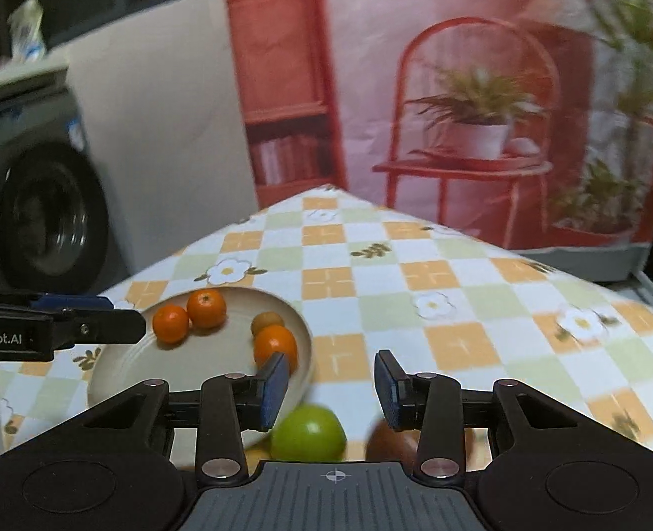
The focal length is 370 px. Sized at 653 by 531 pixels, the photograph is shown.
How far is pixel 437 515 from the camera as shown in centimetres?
4.5

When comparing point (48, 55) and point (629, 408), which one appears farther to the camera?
point (48, 55)

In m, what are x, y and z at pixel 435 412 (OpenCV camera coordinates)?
(0.025, 0.033, 0.078)

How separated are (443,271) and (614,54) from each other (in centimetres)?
83.7

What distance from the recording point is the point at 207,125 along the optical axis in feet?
3.46

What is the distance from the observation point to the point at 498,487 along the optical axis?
0.157 feet

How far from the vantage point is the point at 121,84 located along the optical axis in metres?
0.96

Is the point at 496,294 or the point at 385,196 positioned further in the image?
the point at 385,196

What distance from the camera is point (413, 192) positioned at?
85.8 cm

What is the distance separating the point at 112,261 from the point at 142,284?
0.94m

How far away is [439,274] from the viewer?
1.287 ft

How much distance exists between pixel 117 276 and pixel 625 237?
1.73 metres

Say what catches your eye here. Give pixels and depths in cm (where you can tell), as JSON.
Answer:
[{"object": "table", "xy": [472, 302], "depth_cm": 34.8}, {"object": "small brownish fruit", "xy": [267, 320], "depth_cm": 31.3}, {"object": "brown fruit", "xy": [391, 439]}]

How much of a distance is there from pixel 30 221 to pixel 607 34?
1727 millimetres

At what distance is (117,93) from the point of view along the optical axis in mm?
980

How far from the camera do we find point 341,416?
0.840 ft

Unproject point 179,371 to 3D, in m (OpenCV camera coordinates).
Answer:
(-0.128, 0.091, 0.297)

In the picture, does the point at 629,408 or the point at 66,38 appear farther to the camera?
the point at 66,38
